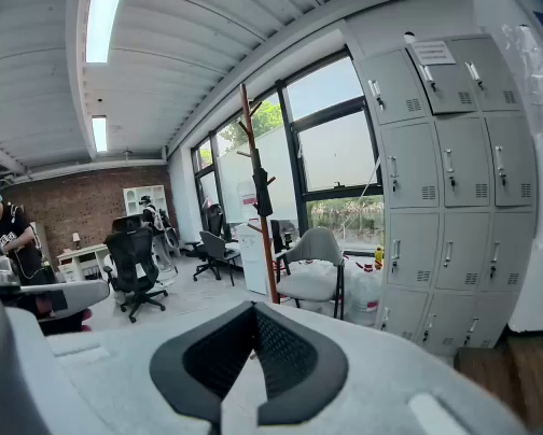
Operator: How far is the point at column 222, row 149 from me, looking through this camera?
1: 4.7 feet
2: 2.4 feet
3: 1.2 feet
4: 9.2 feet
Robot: 4: 9.2 feet
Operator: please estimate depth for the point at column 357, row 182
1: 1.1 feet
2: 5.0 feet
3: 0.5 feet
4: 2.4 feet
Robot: 2: 5.0 feet
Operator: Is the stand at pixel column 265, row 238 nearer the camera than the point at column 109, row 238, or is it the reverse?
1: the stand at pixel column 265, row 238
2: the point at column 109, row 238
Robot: 1: the stand at pixel column 265, row 238
